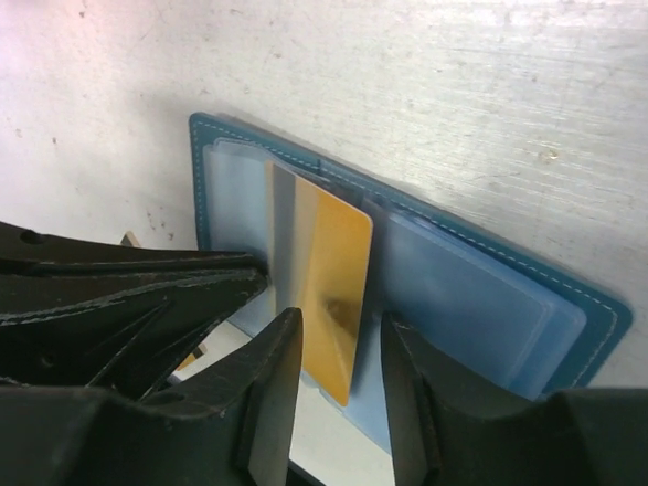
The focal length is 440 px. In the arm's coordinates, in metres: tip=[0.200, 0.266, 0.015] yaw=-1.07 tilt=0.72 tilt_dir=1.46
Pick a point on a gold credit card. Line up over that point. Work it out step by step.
Gold credit card: pixel (321, 236)
Spot straight below the gripper: (344, 316)
Offset right in the picture ≈ -0.010 m
Offset up in the picture ≈ 0.027 m
Picture right, in the arm's axes = (cos(yaw), sin(yaw)) = (cos(-1.07), sin(-1.07)) = (0.480, -0.877)
Picture up, in the arm's axes = (-sin(yaw), cos(yaw)) = (0.877, 0.480)
Move = offset right · picture right + offset up · picture up = -0.010 · (0.480, -0.877) + 0.027 · (0.877, 0.480) = (0.019, 0.022) m
New position = tip + move = (0.200, 0.266) + (0.019, 0.022) = (0.219, 0.288) m
Length of the move = √(0.019² + 0.022²) = 0.029 m
Lined up before the move (within 0.02 m)? 0.029 ≥ 0.02, so no
